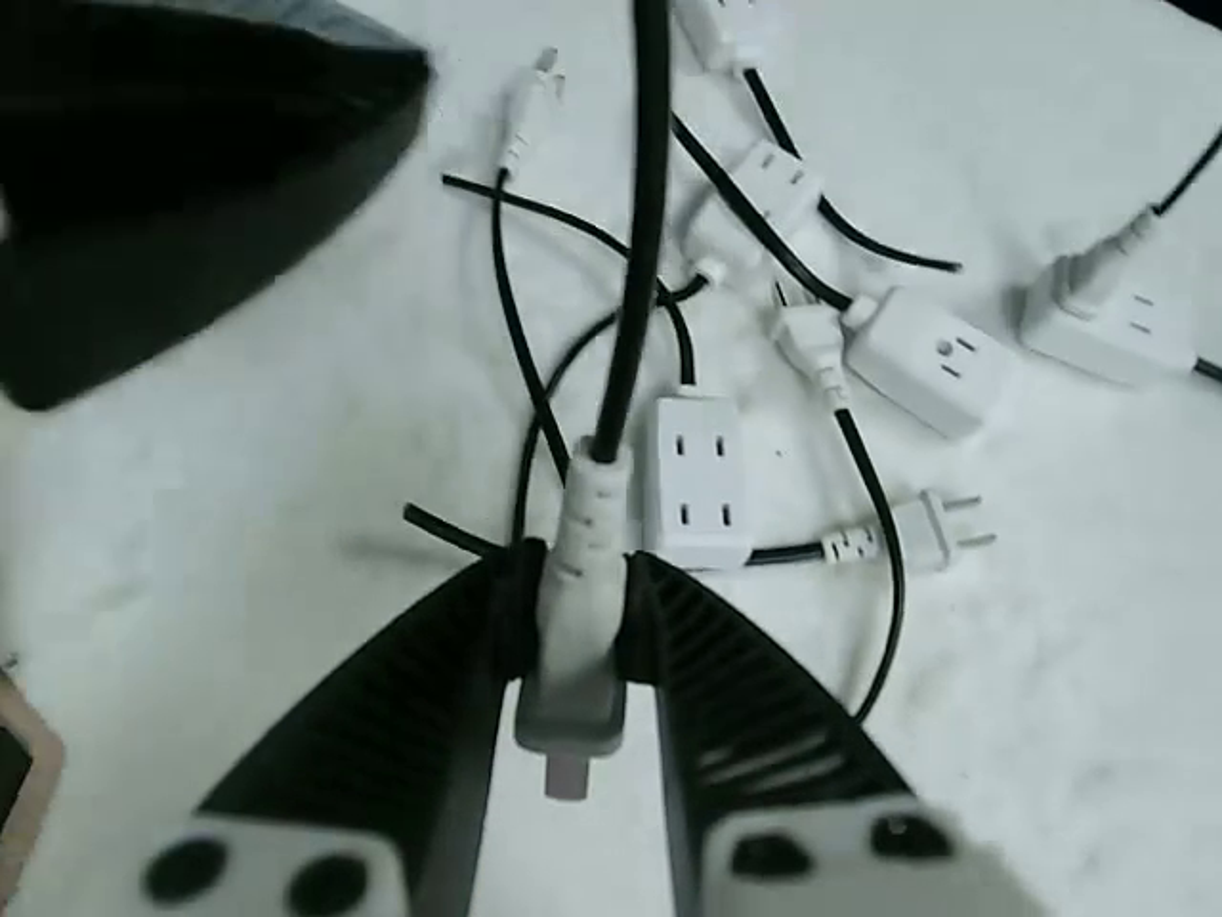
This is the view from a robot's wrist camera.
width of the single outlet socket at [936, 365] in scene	4.6 centimeters
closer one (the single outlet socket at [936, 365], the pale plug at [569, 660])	the pale plug
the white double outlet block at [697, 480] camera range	25.2 centimeters
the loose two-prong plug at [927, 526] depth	26.0 centimeters
